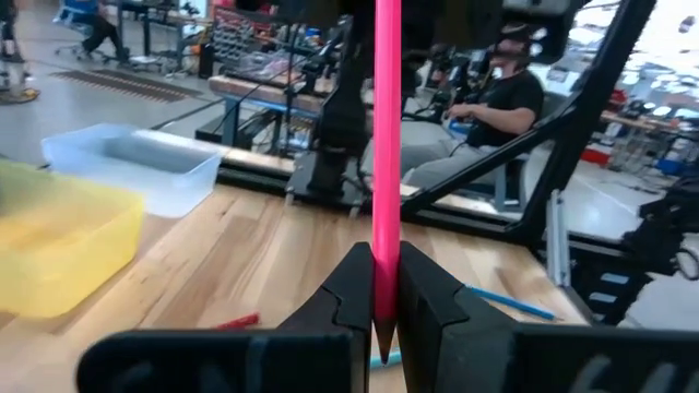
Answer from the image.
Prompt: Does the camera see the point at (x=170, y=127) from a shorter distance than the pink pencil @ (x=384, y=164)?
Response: No.

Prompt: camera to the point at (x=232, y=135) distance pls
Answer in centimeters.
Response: The point at (x=232, y=135) sits about 161.5 centimeters away.

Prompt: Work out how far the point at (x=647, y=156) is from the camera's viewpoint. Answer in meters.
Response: About 4.755 meters from the camera.

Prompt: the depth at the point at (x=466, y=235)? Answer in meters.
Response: Roughly 0.605 meters.

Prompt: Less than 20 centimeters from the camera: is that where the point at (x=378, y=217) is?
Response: Yes.

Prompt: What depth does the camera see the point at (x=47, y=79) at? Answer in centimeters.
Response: The depth is 373.1 centimeters.

